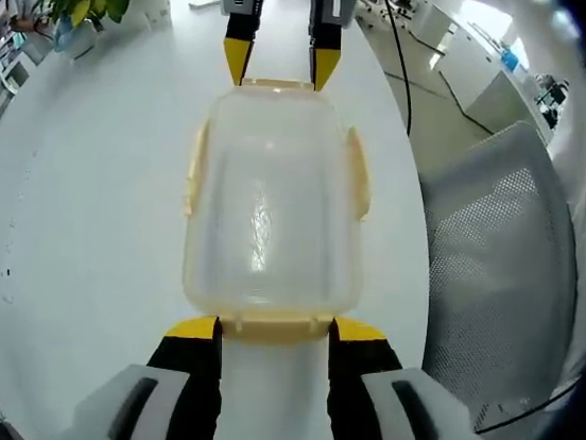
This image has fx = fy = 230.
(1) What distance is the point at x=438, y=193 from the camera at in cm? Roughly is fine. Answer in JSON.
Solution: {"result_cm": 24}
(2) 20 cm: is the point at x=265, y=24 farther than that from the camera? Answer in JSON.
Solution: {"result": true}
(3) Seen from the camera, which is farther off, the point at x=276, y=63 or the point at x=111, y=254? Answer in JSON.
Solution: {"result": "point at x=276, y=63"}
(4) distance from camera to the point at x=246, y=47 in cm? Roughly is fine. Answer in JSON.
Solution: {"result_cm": 13}
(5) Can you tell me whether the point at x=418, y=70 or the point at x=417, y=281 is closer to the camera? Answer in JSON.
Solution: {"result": "point at x=417, y=281"}
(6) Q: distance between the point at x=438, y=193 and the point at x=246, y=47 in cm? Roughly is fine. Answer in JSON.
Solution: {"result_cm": 26}
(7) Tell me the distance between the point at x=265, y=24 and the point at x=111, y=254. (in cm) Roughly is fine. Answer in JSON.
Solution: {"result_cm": 47}
